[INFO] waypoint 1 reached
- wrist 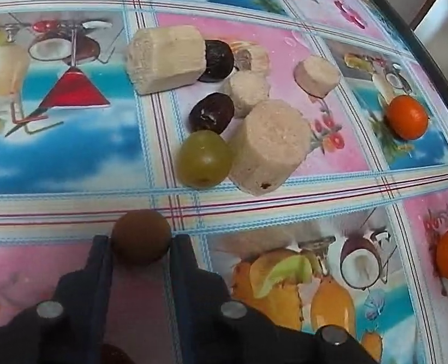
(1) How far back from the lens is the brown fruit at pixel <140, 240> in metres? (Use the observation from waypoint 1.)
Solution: approx. 0.113 m
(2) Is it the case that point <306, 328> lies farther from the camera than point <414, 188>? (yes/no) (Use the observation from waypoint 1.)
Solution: no
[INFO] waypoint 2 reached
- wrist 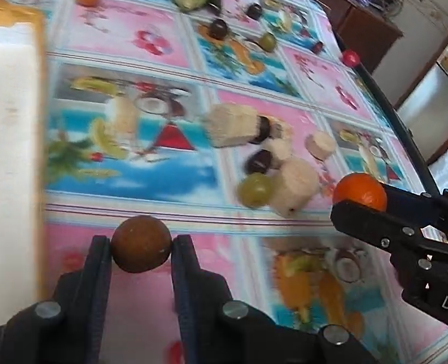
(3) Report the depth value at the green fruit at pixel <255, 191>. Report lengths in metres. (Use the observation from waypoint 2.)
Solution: approx. 0.232 m
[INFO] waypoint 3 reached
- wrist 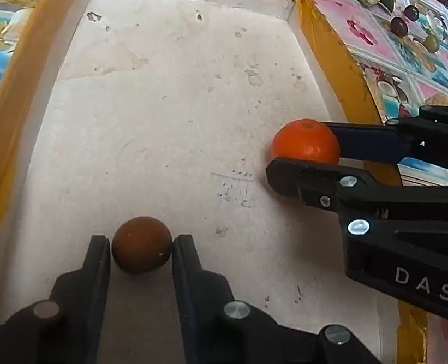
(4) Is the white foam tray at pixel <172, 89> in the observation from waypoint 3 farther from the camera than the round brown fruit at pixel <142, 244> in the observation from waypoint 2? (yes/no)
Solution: yes
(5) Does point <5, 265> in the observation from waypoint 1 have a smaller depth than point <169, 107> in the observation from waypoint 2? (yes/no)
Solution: yes
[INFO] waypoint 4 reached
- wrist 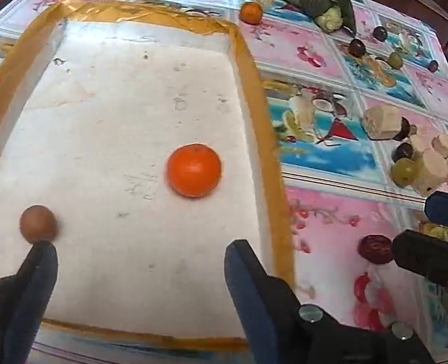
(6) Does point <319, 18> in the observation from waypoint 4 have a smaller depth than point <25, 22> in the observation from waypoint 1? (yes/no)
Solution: no
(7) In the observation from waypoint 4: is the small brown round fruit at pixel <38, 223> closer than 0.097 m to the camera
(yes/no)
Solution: no
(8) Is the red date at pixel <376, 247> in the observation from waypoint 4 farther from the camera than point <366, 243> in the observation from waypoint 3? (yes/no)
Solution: yes
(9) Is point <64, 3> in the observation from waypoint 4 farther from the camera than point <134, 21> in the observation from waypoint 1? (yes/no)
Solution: yes
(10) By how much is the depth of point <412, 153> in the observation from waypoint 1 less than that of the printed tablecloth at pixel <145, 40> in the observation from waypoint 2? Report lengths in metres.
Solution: 0.076 m
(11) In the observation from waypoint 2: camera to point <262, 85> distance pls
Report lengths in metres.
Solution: approx. 0.354 m
